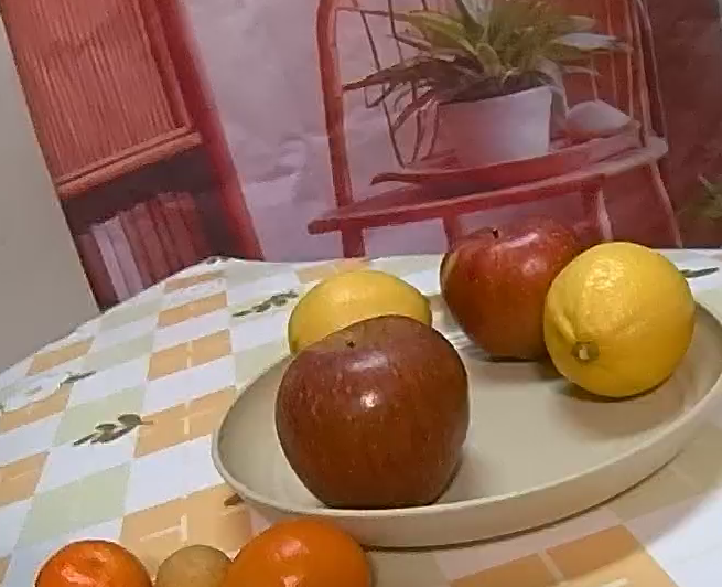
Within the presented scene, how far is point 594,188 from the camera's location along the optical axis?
1.01 meters

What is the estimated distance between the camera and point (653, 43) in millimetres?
972

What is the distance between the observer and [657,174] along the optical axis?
3.336ft

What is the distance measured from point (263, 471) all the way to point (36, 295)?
3.542ft

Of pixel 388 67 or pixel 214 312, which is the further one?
pixel 388 67

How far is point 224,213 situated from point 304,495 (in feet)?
2.35

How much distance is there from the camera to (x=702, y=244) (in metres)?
1.05

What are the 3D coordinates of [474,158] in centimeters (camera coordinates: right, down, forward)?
(13.3, -16.6, 98.9)

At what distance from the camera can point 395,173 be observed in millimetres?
985

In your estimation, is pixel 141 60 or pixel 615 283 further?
pixel 141 60

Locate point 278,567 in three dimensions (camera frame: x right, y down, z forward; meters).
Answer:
(-0.023, 0.071, 0.207)

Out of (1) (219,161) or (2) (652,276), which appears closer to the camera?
(2) (652,276)

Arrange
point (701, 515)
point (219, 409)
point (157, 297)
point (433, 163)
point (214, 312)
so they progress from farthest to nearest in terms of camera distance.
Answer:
point (433, 163) > point (157, 297) > point (214, 312) > point (219, 409) > point (701, 515)

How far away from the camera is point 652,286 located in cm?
27.6

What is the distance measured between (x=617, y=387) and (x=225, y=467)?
141mm

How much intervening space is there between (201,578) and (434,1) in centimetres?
83.6

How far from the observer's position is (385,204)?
995 millimetres

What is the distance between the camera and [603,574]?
8.23 inches

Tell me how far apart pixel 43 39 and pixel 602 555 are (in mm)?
887

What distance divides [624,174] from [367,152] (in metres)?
0.33

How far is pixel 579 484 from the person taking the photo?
0.695ft

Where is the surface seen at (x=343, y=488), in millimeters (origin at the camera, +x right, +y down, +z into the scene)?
(-6, 58, 241)

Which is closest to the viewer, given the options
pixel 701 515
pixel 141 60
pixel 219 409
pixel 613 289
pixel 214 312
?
pixel 701 515
